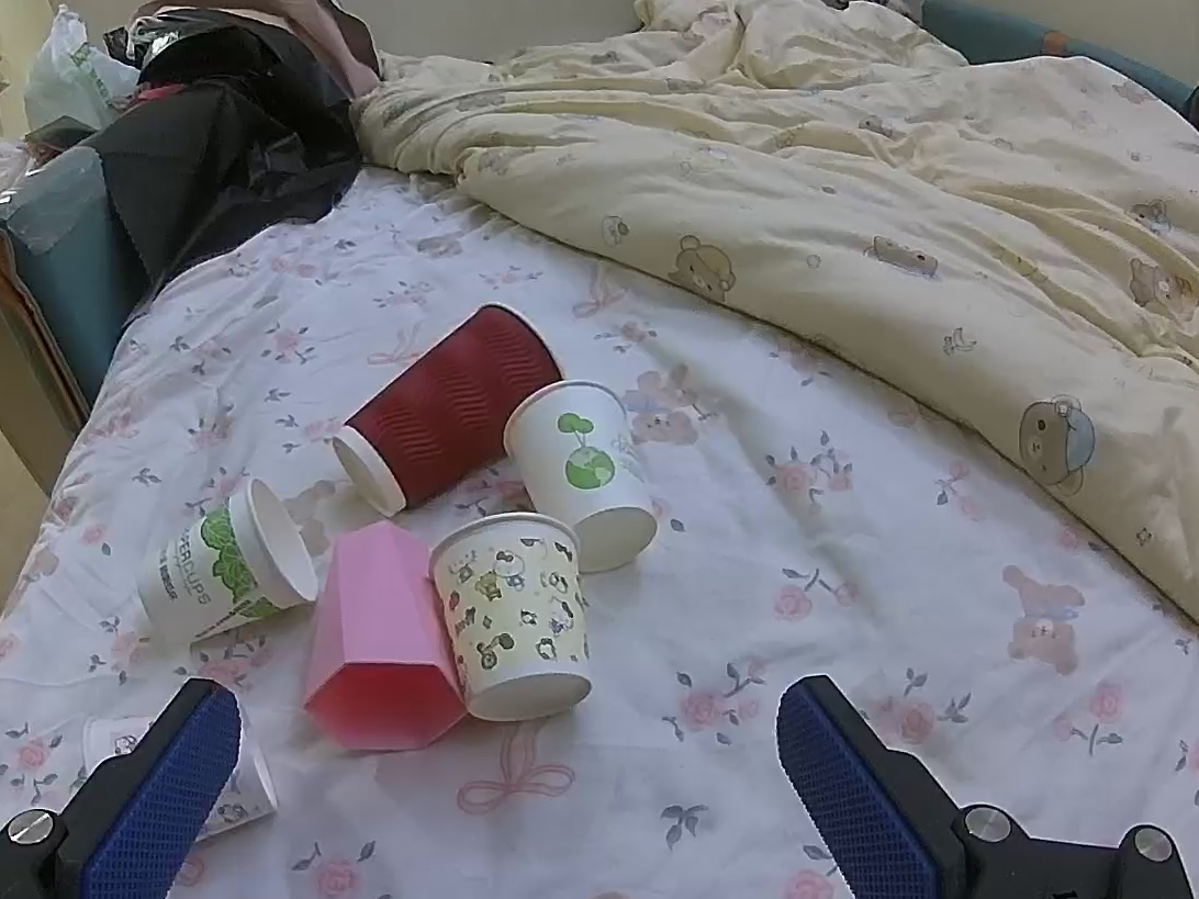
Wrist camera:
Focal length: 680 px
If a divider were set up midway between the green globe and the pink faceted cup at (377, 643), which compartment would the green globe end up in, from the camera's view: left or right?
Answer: right
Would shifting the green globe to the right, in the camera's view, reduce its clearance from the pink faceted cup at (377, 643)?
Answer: no
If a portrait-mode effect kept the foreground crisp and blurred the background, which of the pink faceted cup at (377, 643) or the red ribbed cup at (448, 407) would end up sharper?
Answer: the pink faceted cup
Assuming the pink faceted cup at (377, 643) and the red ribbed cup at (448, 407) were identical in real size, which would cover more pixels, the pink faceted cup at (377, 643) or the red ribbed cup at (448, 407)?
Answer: the pink faceted cup
